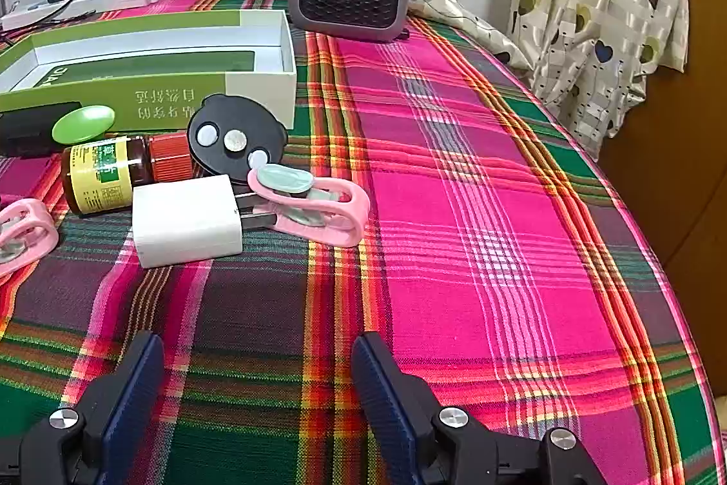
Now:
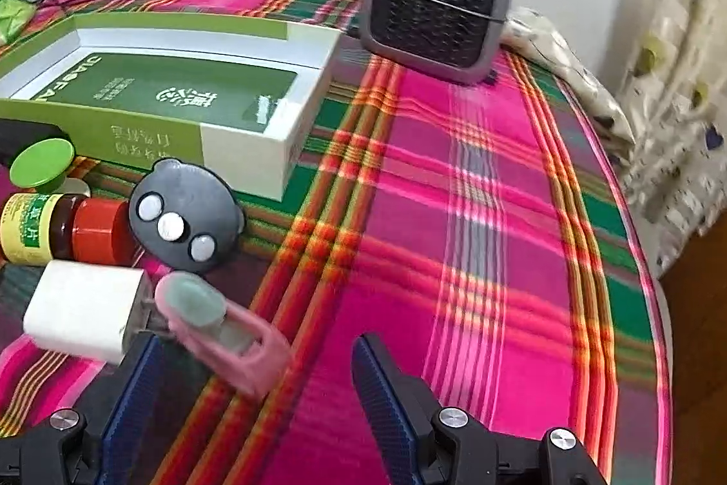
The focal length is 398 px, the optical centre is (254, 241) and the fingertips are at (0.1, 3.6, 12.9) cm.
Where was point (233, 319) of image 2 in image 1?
[319, 186]
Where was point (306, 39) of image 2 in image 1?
[255, 22]
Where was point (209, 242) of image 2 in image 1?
[262, 154]
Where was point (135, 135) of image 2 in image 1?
[160, 95]
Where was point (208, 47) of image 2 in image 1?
[167, 43]
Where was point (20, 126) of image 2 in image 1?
[33, 111]
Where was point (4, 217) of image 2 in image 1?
[73, 161]
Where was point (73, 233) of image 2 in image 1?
[151, 161]
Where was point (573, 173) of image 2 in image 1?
[492, 87]
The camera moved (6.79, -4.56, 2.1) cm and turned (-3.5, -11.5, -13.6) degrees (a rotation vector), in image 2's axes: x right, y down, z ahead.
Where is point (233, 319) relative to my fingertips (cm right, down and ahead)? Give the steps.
In image 1: (319, 186)
Lens distortion: small
Corrected for the turn = (319, 186) rotated by (3.5, 11.5, 13.6) degrees = (421, 185)
Parallax in x = 421 − 233 = 188 px
Pixels from centre = 421 − 254 = 167 px
Depth = (focal length × move right − pixels from centre × move ahead) / parallax = (398 × 6.79 − 167 × 2.1) / 188 = (2702.42 − 350.7) / 188 = 2351.72 / 188 = 12.5 cm
Right of the camera = (x − centre x) × depth / focal length = (233 − 254) × 12.5 / 398 = -0.7 cm
Down from the camera = (y − centre y) × depth / focal length = (319 − 241) × 12.5 / 398 = 2.4 cm
From the fingertips = (right, down, depth) − fingertips = (-0.7, 2.4, 12.5) − (0.1, 3.6, 12.9) = (-0.8, -1.2, -0.4) cm
Between the fingers? maybe
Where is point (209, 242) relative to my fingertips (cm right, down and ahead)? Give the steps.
In image 1: (262, 154)
Lens distortion: small
Corrected for the turn = (262, 154) rotated by (3.5, 11.5, 13.6) degrees = (368, 140)
Parallax in x = 368 − 209 = 159 px
Pixels from centre = 368 − 254 = 114 px
Depth = (focal length × move right − pixels from centre × move ahead) / parallax = (398 × 6.79 − 114 × 2.1) / 159 = (2702.42 − 239.4) / 159 = 2463.02 / 159 = 15.5 cm
Right of the camera = (x − centre x) × depth / focal length = (209 − 254) × 15.5 / 398 = -1.8 cm
Down from the camera = (y − centre y) × depth / focal length = (242 − 241) × 15.5 / 398 = 0.0 cm
From the fingertips = (right, down, depth) − fingertips = (-1.8, 0.0, 15.5) − (0.1, 3.6, 12.9) = (-1.9, -3.6, 2.6) cm
Between the fingers? no
